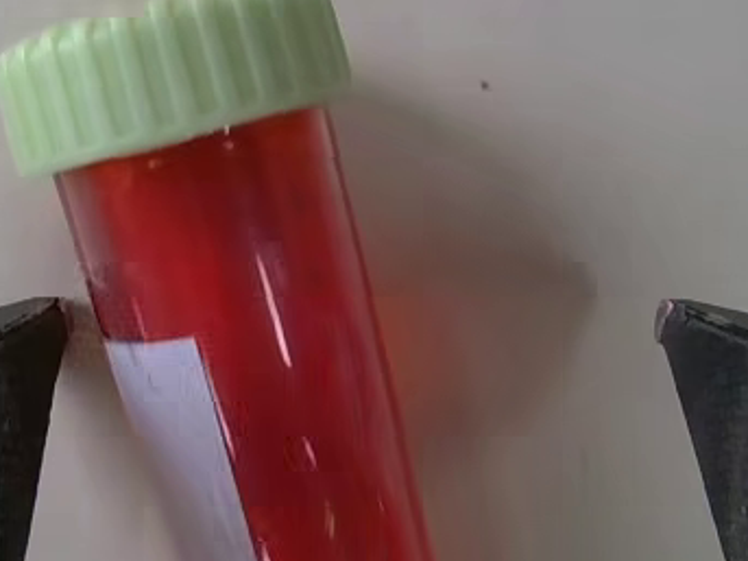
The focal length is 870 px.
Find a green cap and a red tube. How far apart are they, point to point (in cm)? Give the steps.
Green cap: at (219, 55), depth ~ 7.7 cm
Red tube: at (219, 239), depth ~ 8.0 cm
Difference across the image ~ 1.6 cm
Depth difference = 8.0 - 7.7 = 0.3 cm
Distance = sqrt(difference across the image**2 + depth difference**2) = sqrt(1.6**2 + 0.3**2) = 1.6 cm
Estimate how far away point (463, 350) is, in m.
0.11
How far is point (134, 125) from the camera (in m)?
0.08
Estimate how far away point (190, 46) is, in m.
0.08
